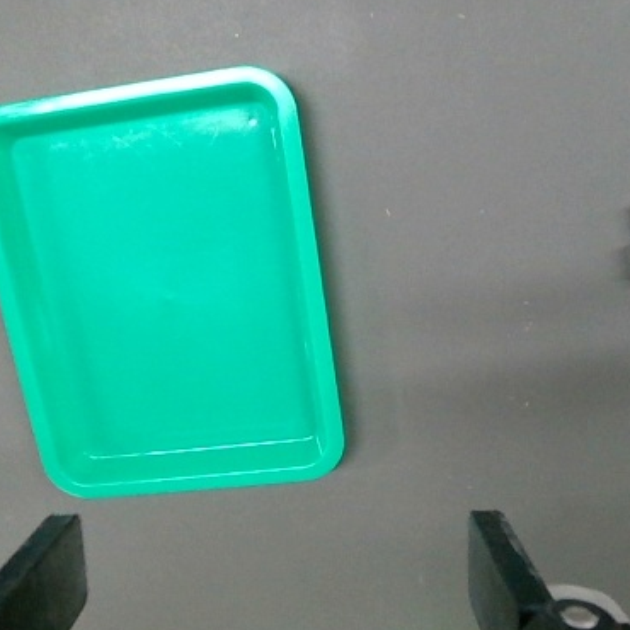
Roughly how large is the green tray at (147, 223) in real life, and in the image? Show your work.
True size ≈ 33.1 cm
Edge pixels: (123, 86), (183, 489)
Size in the image = √((183 - 123)² + (489 - 86)²) = 407 px
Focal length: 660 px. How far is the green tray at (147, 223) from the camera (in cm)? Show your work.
Distance from the camera = focal length · true size / size in the image = 660 · 33.1 / 407 = 53.7 cm
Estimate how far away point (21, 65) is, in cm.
51.7
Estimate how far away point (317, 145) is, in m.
0.511
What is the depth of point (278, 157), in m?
0.514
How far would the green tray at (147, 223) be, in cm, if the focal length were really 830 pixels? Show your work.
Distance from the camera = focal length · true size / size in the image = 830 · 33.1 / 407 = 67.5 cm
